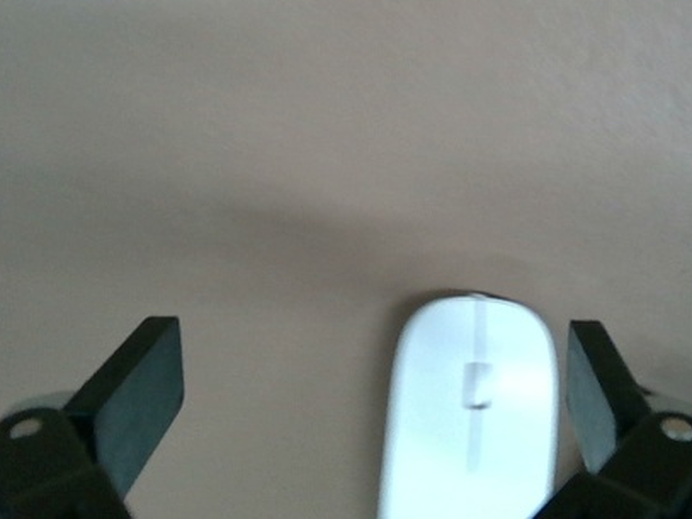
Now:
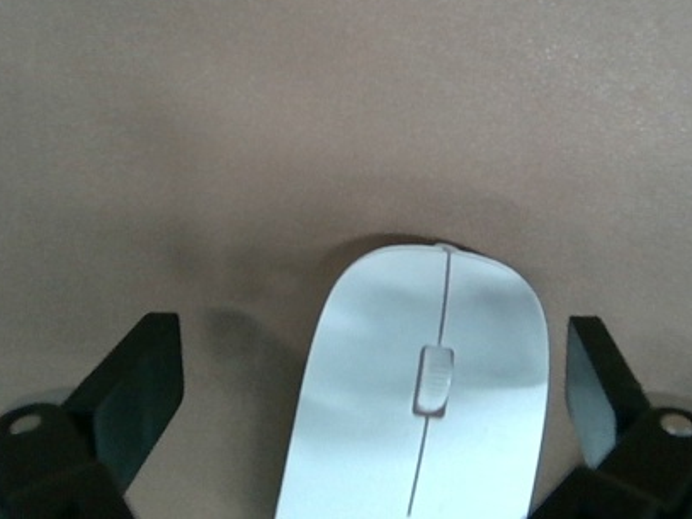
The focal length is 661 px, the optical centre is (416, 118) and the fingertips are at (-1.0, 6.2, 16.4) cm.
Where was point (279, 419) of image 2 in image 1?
[366, 428]
